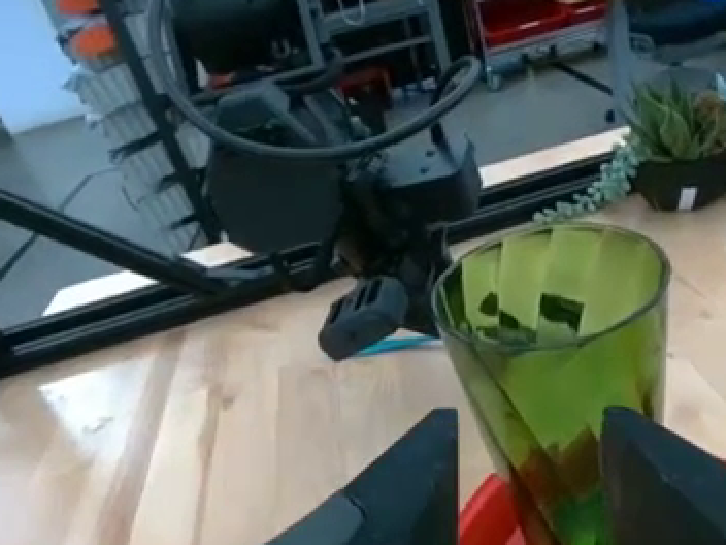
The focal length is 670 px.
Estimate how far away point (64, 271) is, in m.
2.943
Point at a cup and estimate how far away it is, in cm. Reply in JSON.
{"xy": [549, 302], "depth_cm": 29.3}
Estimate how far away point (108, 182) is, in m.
3.617
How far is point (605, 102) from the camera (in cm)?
335.6
